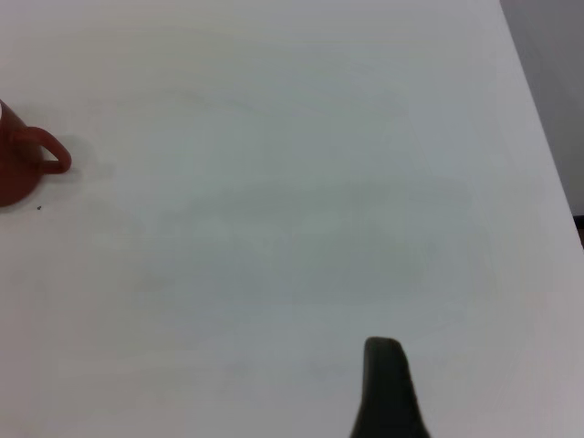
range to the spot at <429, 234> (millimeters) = 539
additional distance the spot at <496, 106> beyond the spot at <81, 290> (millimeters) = 96
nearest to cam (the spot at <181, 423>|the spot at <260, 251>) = spot at <181, 423>
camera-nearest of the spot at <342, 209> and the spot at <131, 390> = spot at <131, 390>
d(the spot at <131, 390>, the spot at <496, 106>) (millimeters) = 474
